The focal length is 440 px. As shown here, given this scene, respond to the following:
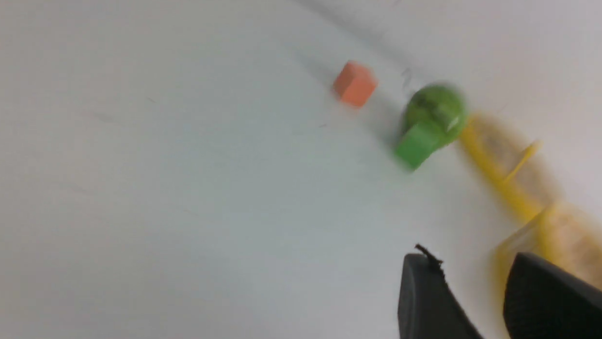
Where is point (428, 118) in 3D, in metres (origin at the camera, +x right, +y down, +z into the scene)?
(0.151, -0.060, 0.519)

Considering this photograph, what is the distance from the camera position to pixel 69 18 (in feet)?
1.258

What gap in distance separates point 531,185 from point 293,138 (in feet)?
1.258

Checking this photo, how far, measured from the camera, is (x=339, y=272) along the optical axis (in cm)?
31.5

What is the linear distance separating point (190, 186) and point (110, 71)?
0.426 feet

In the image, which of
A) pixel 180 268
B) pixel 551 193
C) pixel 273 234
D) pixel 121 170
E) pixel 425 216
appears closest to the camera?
pixel 180 268

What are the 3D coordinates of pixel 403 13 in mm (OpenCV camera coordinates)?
(166, -255, 720)

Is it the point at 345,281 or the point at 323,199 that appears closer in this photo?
the point at 345,281

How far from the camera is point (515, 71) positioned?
2.442 ft

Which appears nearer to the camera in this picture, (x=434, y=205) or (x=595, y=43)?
(x=434, y=205)

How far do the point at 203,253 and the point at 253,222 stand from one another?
50 millimetres

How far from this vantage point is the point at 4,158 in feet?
0.792

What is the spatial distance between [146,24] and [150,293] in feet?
1.003

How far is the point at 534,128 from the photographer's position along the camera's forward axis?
2.611ft

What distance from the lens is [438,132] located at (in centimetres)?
51.6

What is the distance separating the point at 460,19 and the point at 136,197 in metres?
0.626

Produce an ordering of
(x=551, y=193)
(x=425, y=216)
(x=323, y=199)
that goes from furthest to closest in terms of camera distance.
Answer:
1. (x=551, y=193)
2. (x=425, y=216)
3. (x=323, y=199)

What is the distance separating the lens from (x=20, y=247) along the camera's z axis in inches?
8.19

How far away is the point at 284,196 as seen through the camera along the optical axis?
34.2 cm

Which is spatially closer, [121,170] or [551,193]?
[121,170]

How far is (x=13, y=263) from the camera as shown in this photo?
20.0cm

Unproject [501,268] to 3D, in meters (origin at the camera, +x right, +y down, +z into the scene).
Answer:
(0.209, 0.104, 0.456)
